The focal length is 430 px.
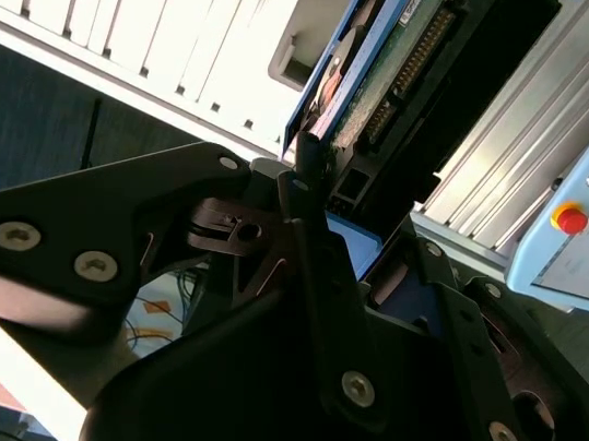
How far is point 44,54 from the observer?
17.41 inches

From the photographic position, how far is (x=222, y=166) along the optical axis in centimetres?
11.0

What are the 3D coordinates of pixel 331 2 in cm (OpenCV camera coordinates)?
(3.5, -20.7, 40.3)

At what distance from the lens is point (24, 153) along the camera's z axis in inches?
56.32

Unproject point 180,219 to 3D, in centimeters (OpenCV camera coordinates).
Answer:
(-2.7, 0.0, 10.4)

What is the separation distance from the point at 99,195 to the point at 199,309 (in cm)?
134.5

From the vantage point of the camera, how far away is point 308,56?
43.0 cm

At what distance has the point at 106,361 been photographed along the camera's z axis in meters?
0.07

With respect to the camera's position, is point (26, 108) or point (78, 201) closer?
point (78, 201)

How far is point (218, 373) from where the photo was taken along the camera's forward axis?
6.8 cm

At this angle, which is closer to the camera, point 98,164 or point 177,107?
point 177,107

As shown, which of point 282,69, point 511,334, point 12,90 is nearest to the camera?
point 511,334

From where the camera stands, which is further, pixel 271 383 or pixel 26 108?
pixel 26 108

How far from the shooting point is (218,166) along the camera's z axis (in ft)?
0.36

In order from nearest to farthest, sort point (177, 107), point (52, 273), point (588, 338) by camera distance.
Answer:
point (52, 273) < point (177, 107) < point (588, 338)

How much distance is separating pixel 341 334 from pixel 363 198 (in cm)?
6.3

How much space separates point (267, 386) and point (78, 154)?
1544mm

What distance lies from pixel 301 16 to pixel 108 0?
0.609ft

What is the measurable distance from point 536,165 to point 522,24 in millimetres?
455

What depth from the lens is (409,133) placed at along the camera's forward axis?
0.12 m

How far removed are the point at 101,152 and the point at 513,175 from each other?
1282 millimetres

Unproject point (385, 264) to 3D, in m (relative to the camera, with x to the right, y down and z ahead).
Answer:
(0.028, 0.014, 0.132)

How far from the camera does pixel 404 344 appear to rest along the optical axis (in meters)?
0.09
